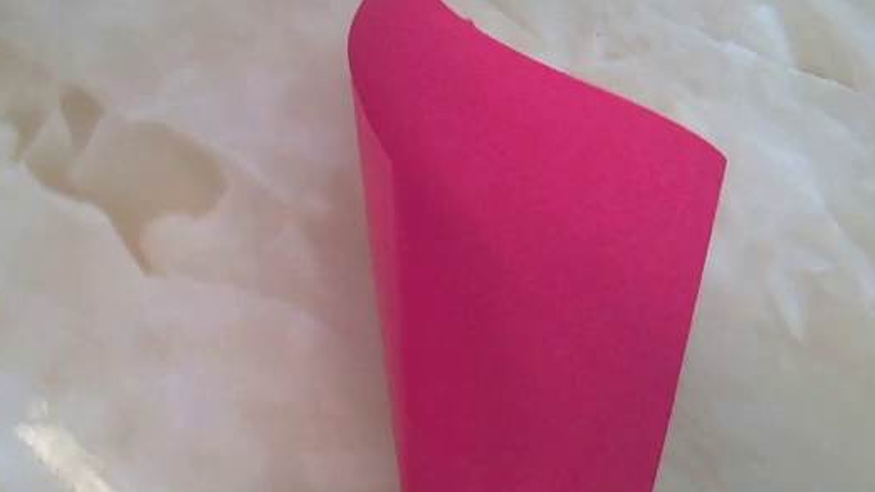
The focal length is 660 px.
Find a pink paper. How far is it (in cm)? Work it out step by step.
Location: (539, 209)
Endpoints: (372, 241), (693, 313)
Size in pixels = sqrt((693 - 372)^2 + (313 - 241)^2) = 329 px
Real size ≈ 7.1 cm
Distance from the camera = focal length * real size / size in pixels = 660 * 7.1 / 329 = 14.2 cm
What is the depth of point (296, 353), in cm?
11.8
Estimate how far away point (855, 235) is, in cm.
16.7
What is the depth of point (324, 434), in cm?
11.3
